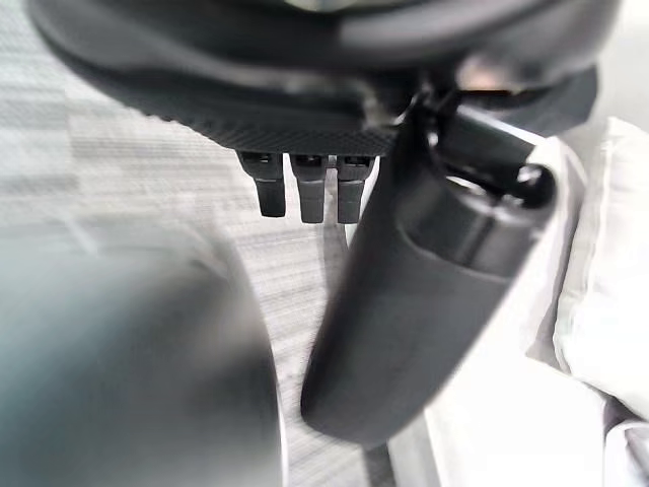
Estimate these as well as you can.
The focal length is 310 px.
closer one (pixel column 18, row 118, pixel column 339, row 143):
pixel column 339, row 143
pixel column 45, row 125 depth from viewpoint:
51 cm
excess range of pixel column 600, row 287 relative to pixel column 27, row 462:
26 cm
